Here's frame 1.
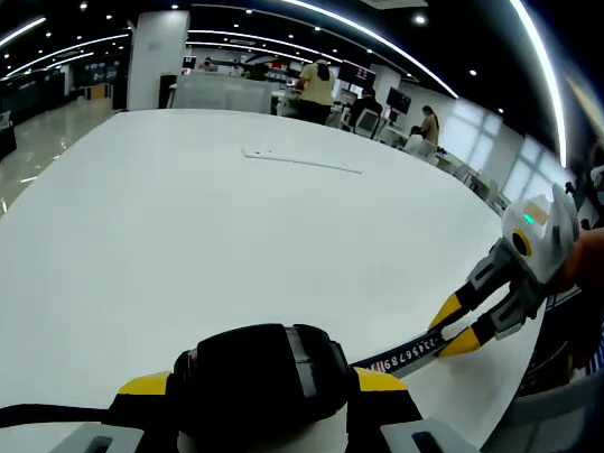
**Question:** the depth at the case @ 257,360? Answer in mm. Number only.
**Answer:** 77

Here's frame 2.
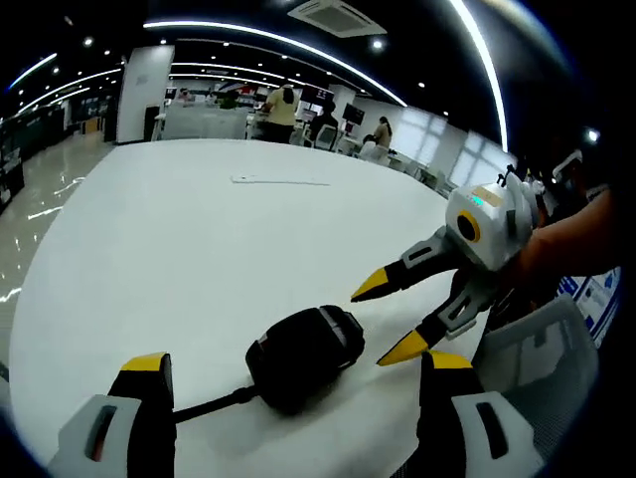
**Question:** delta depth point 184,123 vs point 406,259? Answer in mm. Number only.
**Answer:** 622

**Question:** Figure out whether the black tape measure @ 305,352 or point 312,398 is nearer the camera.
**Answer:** black tape measure @ 305,352

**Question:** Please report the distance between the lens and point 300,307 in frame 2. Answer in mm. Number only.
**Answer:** 238

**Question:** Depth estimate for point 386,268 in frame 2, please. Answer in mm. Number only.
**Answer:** 224

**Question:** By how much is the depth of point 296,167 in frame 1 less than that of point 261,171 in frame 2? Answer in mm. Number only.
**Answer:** 111

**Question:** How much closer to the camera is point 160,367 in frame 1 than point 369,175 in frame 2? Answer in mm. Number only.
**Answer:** 765

